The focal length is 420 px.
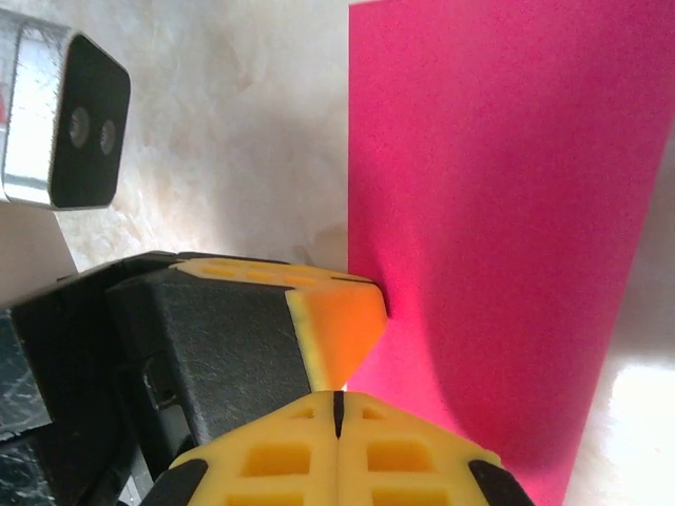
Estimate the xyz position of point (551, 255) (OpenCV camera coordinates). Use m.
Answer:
(0.051, 0.000, 0.098)

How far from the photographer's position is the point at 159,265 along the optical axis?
12.8 centimetres

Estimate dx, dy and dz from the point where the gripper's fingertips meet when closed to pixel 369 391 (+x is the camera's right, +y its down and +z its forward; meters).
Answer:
(0.012, 0.016, 0.067)

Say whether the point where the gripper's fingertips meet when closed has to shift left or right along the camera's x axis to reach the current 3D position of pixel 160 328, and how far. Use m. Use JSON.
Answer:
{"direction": "left", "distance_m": 0.046}

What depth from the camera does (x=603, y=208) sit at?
8.7 cm

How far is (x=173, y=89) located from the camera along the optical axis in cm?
20.1

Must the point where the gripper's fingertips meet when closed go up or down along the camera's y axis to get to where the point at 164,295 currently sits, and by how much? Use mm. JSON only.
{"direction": "up", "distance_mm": 26}

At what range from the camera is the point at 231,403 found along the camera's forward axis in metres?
0.11

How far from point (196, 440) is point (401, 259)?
0.257ft

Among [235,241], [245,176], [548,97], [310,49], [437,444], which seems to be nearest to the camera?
[437,444]

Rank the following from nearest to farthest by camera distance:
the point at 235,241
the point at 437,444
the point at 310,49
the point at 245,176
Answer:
the point at 437,444, the point at 310,49, the point at 245,176, the point at 235,241

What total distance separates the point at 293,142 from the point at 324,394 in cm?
9.6

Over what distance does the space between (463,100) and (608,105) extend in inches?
1.25

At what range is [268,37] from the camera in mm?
145

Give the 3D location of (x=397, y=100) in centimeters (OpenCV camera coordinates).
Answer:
(1.7, -4.4, 11.5)

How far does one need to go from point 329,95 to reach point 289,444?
0.10m

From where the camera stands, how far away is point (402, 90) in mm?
113

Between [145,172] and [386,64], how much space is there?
0.19 m

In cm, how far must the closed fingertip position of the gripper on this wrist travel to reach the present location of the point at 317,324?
2.6

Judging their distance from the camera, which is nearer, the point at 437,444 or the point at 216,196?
the point at 437,444

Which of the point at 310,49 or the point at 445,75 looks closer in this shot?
the point at 445,75

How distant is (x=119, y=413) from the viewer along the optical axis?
0.354 ft

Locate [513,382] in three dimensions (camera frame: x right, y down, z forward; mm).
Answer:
(49, 35, 115)

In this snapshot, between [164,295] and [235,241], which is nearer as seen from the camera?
[164,295]

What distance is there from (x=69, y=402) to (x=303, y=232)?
9.5cm

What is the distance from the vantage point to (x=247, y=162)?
175 millimetres

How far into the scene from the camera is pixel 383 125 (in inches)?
4.77
